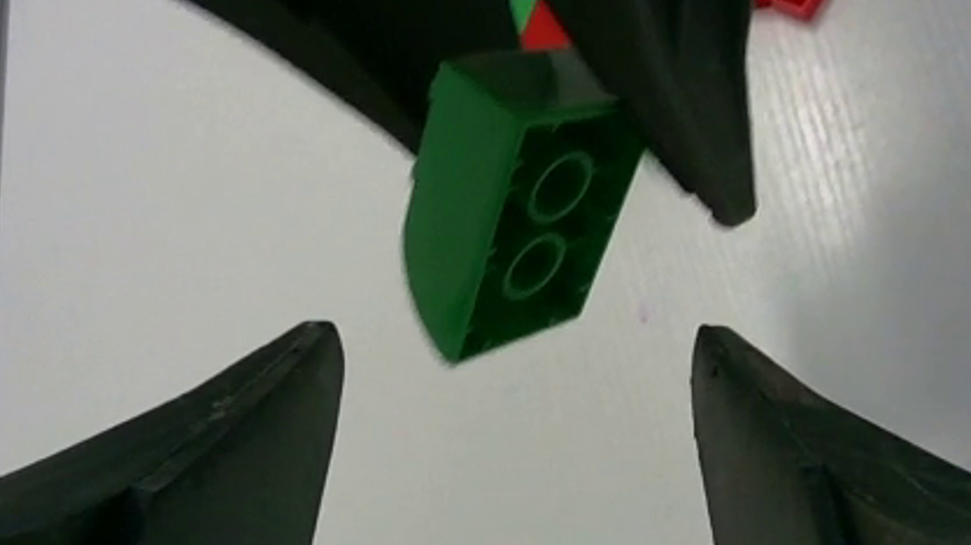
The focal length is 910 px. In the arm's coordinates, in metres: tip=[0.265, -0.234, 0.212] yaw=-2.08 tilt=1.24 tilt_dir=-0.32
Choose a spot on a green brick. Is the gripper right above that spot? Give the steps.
Green brick: at (527, 159)
Going straight down, the gripper lands at: (817, 450)
Gap right in the image ≈ 0.013 m, ignoring height (the point only appears left of the landing spot because of the viewpoint)
Gap up in the image ≈ 0.024 m
Image right, in the arm's axes = (cos(yaw), sin(yaw)) = (cos(-2.08), sin(-2.08)) = (-0.487, -0.873)
Image up, in the arm's axes = (-sin(yaw), cos(yaw)) = (0.873, -0.487)
Move = gap right · image right + gap up · image up = 0.013 · (-0.487, -0.873) + 0.024 · (0.873, -0.487) = (0.015, -0.023) m
New position = tip + move = (0.265, -0.234) + (0.015, -0.023) = (0.280, -0.257) m
Distance to move = √(0.015² + (-0.023)²) = 0.027 m
Lined up (within 0.02 m)? 0.027 ≥ 0.02, so no
